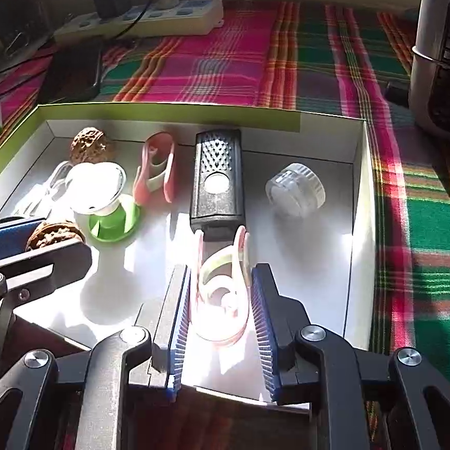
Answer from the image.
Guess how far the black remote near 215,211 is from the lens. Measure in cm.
~15.2 cm
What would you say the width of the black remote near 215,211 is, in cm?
~2.6 cm
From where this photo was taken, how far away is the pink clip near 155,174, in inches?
~7.5 in
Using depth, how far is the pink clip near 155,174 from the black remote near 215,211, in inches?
~2.2 in
